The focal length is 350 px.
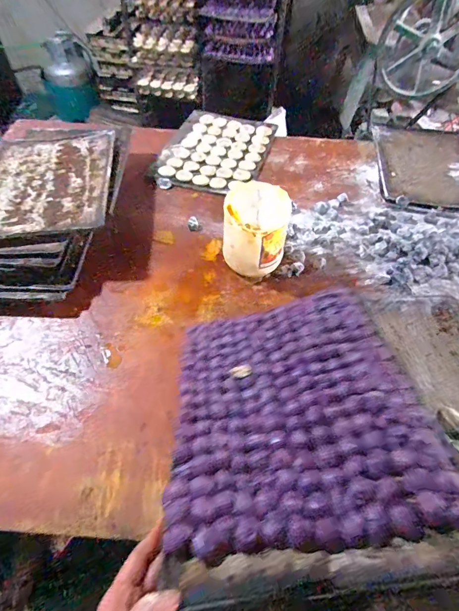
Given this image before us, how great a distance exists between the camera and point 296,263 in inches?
33.69

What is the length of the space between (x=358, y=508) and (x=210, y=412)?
8.39 inches

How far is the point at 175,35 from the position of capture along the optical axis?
1.677 m

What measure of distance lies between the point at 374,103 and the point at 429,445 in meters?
2.143

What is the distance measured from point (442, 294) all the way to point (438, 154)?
2.100 feet

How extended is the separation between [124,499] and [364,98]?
2245mm

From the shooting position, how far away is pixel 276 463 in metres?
0.417

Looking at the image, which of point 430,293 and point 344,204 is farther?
point 344,204

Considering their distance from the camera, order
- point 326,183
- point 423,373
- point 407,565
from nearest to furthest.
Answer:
point 407,565
point 423,373
point 326,183

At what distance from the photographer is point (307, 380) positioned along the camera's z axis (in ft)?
1.664

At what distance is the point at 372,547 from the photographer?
34.3cm

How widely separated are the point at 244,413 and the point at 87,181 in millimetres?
715

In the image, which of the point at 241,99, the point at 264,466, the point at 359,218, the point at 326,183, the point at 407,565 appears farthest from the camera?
the point at 241,99

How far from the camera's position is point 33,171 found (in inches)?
36.53

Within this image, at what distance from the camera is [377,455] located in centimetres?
38.8

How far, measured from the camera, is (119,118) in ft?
6.890

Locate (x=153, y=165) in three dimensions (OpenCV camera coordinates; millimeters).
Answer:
(-236, -436, 1089)

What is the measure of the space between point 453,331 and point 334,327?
35.4cm

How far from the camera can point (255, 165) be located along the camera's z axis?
1122 millimetres

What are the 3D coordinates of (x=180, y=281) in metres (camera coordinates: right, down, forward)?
(-0.121, -0.060, 0.870)

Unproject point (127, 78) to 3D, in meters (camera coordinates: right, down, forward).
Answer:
(-0.573, -1.273, 1.957)

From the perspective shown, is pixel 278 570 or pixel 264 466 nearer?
pixel 278 570

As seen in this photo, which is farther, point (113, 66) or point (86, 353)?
point (113, 66)
